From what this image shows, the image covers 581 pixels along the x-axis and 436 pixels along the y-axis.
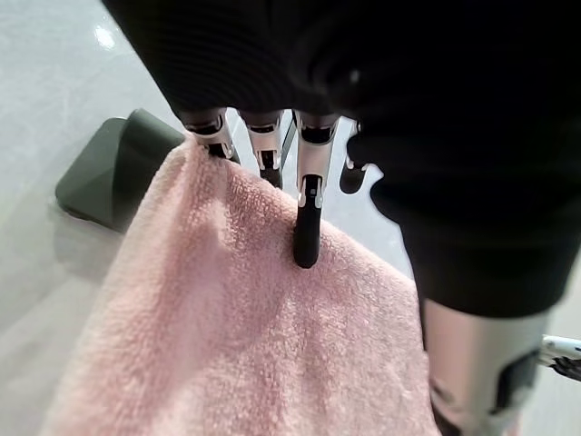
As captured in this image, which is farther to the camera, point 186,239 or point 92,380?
point 186,239

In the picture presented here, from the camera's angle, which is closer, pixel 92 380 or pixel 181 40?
pixel 181 40

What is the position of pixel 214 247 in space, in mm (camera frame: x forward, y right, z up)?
(151, -42, -6)

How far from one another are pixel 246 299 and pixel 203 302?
0.093 ft

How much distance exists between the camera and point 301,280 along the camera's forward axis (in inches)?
7.82

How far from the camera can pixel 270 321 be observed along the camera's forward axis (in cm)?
17.5

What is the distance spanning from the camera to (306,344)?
7.38 inches

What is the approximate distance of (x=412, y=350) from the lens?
0.724ft

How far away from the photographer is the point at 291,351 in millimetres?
179

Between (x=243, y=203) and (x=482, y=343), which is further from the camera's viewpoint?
(x=243, y=203)

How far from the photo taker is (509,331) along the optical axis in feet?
0.182

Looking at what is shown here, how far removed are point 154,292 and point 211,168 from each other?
6.9cm

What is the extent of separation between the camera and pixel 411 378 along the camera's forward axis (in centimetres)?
21.0

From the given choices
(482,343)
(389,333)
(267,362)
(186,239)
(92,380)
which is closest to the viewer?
(482,343)

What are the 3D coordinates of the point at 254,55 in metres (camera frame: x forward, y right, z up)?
(0.068, -0.010, 0.043)

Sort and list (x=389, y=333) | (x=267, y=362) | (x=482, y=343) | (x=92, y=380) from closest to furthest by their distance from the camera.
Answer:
(x=482, y=343)
(x=92, y=380)
(x=267, y=362)
(x=389, y=333)

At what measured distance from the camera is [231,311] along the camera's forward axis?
0.158 meters

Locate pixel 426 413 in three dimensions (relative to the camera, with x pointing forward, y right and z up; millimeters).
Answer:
(205, 93, -126)

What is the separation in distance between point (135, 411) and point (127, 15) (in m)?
0.127

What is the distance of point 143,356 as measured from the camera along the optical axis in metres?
0.114

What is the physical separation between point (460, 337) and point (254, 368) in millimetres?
124

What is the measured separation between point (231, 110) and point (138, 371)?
0.220 metres
